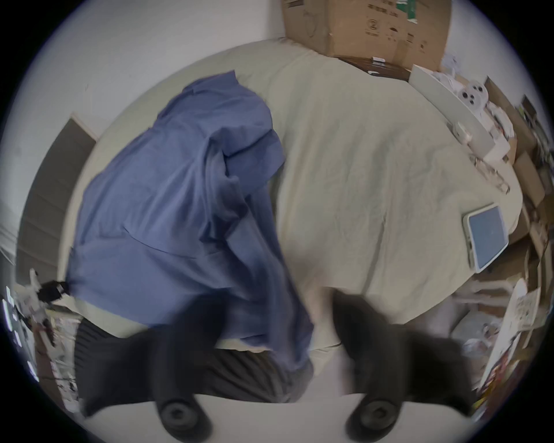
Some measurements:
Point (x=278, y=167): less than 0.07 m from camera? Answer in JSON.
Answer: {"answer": false}
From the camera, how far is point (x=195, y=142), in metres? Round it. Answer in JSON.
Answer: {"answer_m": 0.18}
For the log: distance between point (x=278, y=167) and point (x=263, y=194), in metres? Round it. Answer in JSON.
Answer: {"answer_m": 0.04}
